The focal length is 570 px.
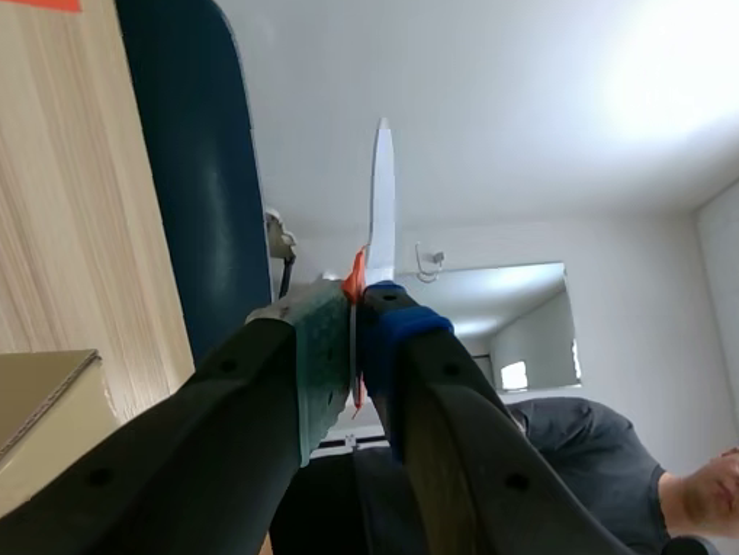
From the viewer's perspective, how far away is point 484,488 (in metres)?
0.06

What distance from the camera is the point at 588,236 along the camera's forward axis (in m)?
2.56

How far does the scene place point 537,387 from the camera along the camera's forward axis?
290.5cm

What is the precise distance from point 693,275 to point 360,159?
162.6 centimetres

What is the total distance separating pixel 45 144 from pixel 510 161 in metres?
1.81

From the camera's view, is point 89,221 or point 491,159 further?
point 491,159

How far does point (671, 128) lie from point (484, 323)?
165.0 centimetres

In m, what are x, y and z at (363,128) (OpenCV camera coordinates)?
(-0.015, -0.451, 1.743)

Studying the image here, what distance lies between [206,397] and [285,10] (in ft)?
4.31

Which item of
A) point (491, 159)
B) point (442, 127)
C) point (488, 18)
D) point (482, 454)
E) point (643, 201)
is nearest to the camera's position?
point (482, 454)

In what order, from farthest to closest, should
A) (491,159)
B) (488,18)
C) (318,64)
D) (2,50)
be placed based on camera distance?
(491,159) → (318,64) → (488,18) → (2,50)

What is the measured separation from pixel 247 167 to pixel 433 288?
86.28 inches

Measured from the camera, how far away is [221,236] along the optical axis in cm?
60.5

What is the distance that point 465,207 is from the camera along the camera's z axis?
93.84 inches

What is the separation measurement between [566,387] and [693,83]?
1.46m

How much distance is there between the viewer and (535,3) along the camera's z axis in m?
1.24

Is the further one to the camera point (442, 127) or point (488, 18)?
point (442, 127)

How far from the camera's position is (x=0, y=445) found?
14.9 centimetres

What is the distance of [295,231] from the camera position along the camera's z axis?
2575 mm

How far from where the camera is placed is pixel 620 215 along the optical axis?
8.294 feet

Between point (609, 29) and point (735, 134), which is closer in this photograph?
point (609, 29)

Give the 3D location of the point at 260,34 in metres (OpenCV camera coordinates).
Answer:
(-0.245, -0.551, 1.314)

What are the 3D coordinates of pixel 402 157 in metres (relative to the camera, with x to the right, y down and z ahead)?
(0.115, -0.405, 1.936)
